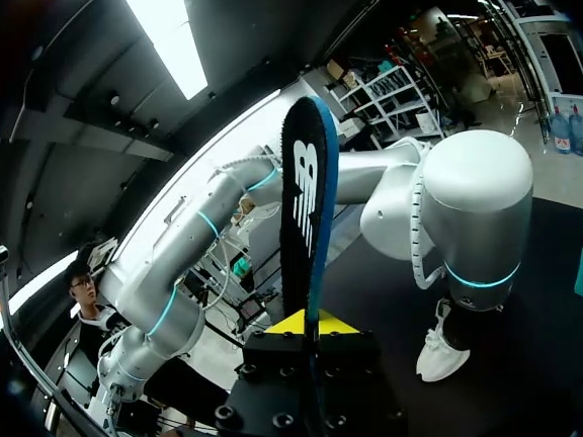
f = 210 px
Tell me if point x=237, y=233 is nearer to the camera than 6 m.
Yes.
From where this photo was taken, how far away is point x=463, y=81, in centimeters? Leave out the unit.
270.2
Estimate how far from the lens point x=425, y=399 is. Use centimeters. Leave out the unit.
25.4
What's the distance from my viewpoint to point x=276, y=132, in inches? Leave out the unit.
181.9
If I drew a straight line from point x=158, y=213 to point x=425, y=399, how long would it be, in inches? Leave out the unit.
213.6
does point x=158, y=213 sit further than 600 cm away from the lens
No.
